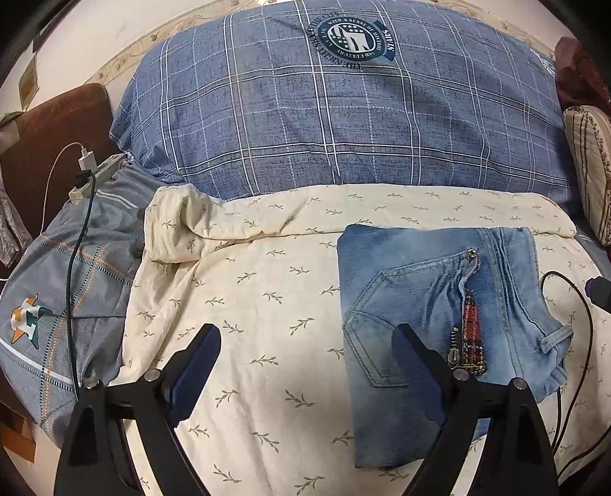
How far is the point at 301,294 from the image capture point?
9.99 inches

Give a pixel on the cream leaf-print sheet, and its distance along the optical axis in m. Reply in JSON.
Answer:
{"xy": [266, 305], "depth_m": 0.248}

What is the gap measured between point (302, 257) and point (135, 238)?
0.258 m

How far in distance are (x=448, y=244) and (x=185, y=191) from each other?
13.90 inches

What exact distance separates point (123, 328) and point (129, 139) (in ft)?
1.560

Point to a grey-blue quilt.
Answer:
(56,305)

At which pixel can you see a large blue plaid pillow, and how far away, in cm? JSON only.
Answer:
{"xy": [344, 113], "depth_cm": 34.7}

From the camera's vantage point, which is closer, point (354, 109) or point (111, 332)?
point (111, 332)

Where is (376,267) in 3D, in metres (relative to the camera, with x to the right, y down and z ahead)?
(0.065, 0.017, 0.208)

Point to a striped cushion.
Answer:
(593, 171)

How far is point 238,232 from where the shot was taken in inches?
13.17

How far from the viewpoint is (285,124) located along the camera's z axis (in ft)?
1.187

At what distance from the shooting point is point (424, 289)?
0.173 meters

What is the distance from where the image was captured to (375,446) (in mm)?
112

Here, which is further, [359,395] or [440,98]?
[440,98]

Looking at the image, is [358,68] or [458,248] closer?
[458,248]

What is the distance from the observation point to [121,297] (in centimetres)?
24.0

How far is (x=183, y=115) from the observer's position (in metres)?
0.359

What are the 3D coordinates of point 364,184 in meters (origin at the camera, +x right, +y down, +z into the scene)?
(0.102, -0.111, 0.391)

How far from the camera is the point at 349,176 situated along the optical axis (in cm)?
39.0

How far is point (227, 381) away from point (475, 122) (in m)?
0.546
